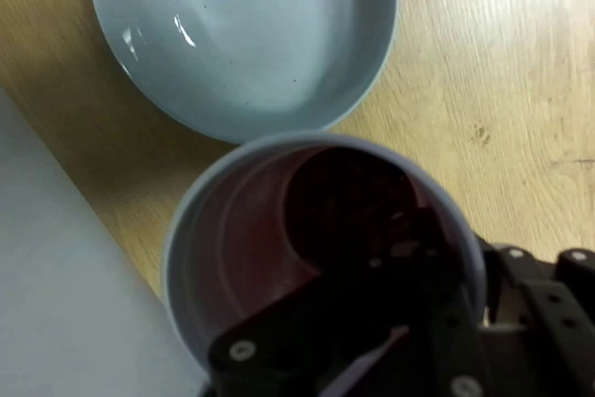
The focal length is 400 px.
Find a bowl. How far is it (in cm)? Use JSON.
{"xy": [260, 68], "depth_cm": 30.6}
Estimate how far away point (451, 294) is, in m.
0.100
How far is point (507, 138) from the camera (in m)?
0.354
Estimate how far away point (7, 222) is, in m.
0.283
